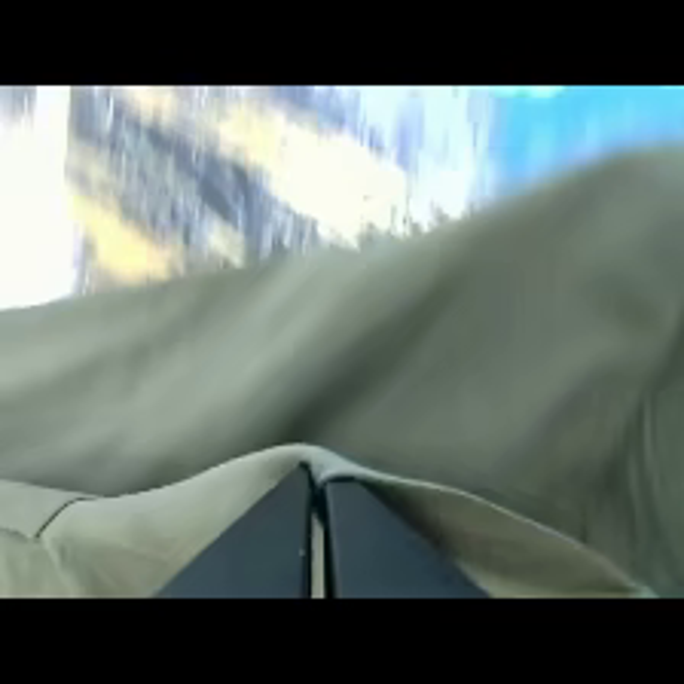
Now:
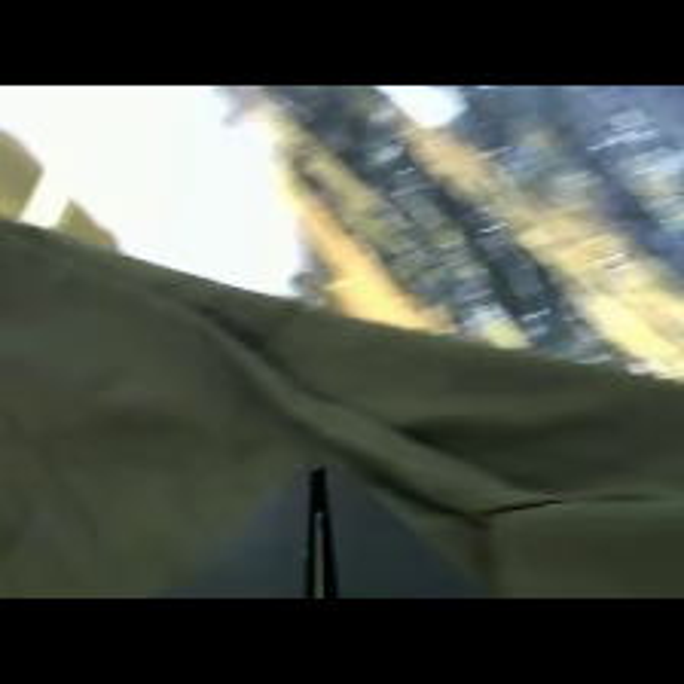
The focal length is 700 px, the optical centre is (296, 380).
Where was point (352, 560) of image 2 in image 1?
on the gripper
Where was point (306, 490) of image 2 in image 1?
on the gripper
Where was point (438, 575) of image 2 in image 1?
on the gripper
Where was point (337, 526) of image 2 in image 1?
on the gripper
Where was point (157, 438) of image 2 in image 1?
out of view
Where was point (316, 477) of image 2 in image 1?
on the gripper
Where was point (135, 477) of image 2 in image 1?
out of view
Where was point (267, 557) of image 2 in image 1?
on the gripper
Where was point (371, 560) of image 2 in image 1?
on the gripper
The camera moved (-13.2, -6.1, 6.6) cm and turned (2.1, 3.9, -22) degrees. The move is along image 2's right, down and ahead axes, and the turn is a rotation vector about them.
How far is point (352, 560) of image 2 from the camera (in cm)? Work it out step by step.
In image 1: it moves with the camera, so can't triangulate
Depth ~ 11.1 cm
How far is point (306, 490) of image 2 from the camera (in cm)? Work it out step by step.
In image 1: it moves with the camera, so can't triangulate
Depth ~ 14.2 cm
